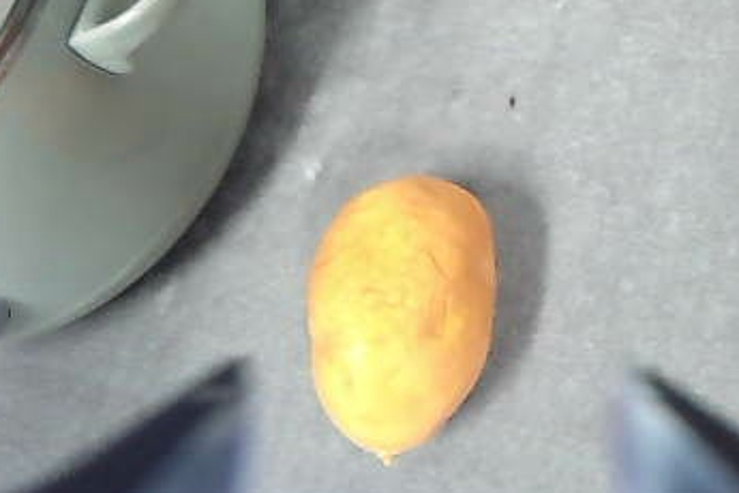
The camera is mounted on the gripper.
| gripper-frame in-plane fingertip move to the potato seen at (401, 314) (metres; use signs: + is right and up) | (-0.01, -0.07) |
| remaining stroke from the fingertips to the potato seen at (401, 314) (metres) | 0.15 |
